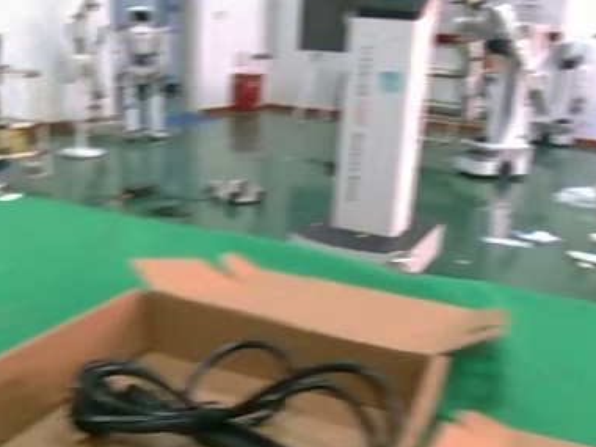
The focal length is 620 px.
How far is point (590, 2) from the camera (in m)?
5.982
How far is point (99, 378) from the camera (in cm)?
38.5
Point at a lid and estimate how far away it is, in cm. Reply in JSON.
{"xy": [381, 319], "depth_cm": 58.1}
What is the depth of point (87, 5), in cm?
555.6
